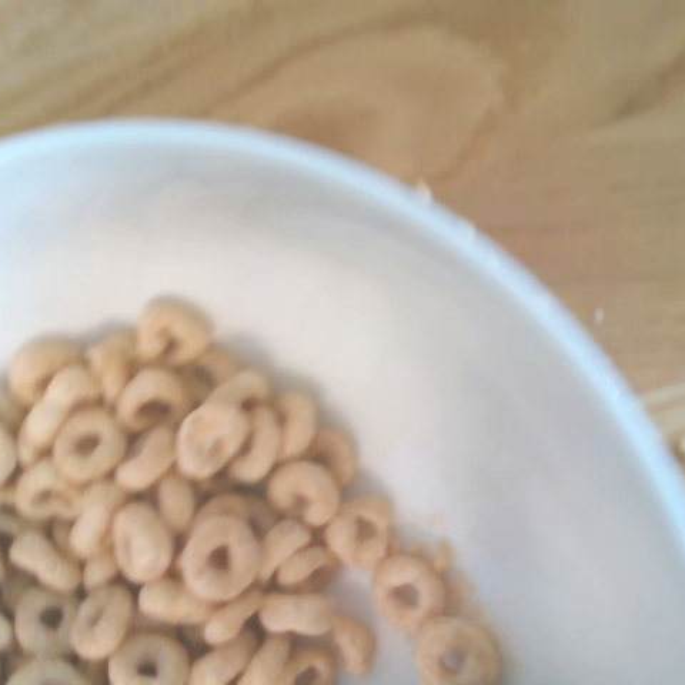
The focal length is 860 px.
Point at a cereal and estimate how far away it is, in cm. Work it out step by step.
Pixel: (171, 501)
Opposite edges: (176, 477), (176, 531)
Span in pixels = 531 - 477 = 54 px
Physical span: about 1.0 cm
Distance from the camera = focal length * physical span / span in pixels = 860 * 1.0 / 54 = 15.9 cm
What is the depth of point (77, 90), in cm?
18.4
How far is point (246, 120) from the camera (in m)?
0.18
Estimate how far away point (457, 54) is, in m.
0.17
